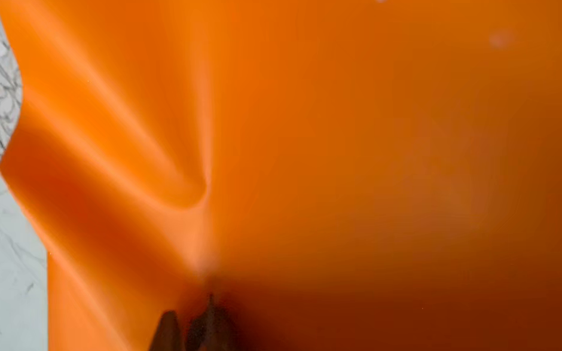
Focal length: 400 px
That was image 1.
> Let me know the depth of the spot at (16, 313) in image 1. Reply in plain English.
14.2 centimeters, roughly.
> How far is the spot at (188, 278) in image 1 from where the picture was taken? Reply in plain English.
It's about 9.7 centimeters away.
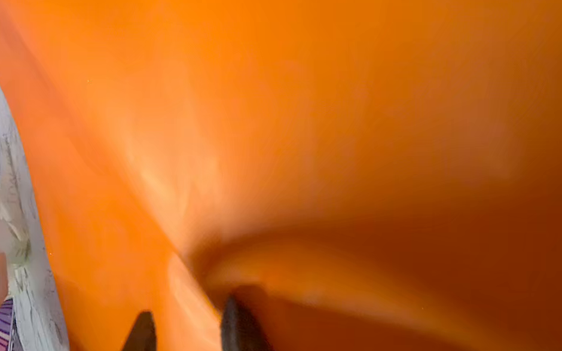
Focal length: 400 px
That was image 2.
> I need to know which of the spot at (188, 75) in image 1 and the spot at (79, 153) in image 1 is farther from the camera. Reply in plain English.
That would be the spot at (79, 153) in image 1.
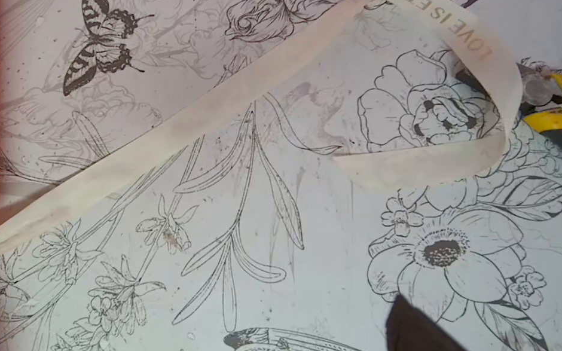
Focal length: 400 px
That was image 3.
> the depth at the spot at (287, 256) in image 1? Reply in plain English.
Depth: 8.6 centimeters.
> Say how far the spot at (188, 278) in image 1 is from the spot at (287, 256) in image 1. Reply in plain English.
Straight line: 2.6 centimeters.
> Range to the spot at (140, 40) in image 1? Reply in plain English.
The depth is 7.7 centimeters.
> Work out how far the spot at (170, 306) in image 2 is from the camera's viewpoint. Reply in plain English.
It's 10.5 centimeters away.
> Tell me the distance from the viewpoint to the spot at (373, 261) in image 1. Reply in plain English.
The camera is 8.1 centimeters from the spot at (373, 261) in image 1.
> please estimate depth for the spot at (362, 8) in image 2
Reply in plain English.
About 4.9 centimeters.
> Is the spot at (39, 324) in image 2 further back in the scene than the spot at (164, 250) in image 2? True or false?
True
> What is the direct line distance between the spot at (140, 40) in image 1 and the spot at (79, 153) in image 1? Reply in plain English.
approx 3.8 centimeters
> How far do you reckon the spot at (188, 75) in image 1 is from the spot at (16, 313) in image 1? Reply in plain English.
~12.3 centimeters
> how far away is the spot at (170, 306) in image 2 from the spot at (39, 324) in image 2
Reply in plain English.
~36.9 centimeters
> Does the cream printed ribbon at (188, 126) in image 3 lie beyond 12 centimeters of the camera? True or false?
True
